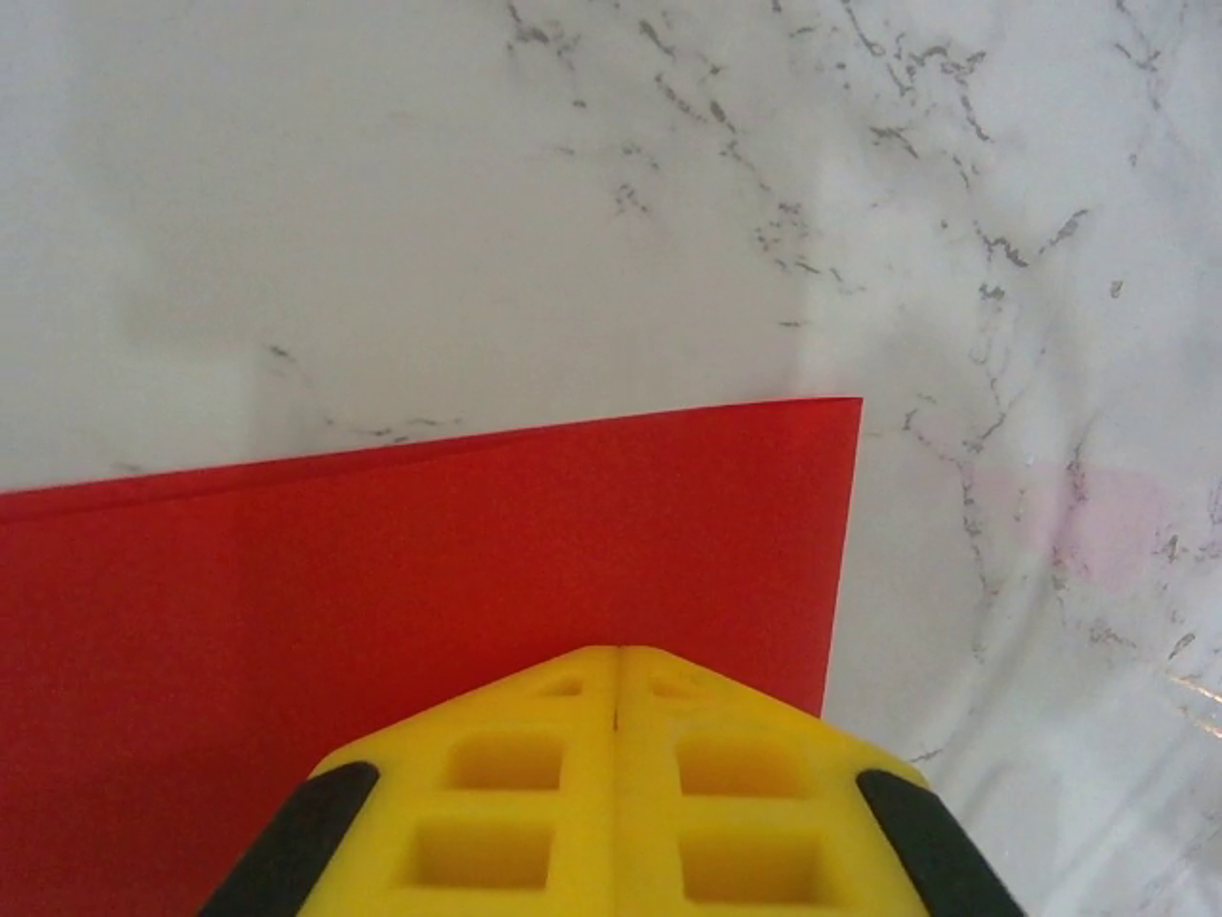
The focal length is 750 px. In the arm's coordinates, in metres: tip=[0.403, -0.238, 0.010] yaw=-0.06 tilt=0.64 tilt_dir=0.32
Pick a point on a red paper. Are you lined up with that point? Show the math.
Red paper: at (218, 625)
Where the gripper would land, going straight down: (616, 688)
Error right in the picture: about -0.043 m
Error up in the picture: about 0.022 m
Picture right, in the arm's axes = (cos(yaw), sin(yaw)) = (cos(-0.06), sin(-0.06)) = (0.998, -0.060)
Picture up, in the arm's axes = (-sin(yaw), cos(yaw)) = (0.060, 0.998)
Move = error right * picture right + error up * picture up = -0.043 * (0.998, -0.060) + 0.022 * (0.060, 0.998) = (-0.042, 0.025) m
New position = tip + move = (0.403, -0.238) + (-0.042, 0.025) = (0.361, -0.213) m
Distance to move = sqrt((-0.042)^2 + 0.025^2) = 0.049 m
Lined up (within 0.02 m)? 0.049 >= 0.02, so no
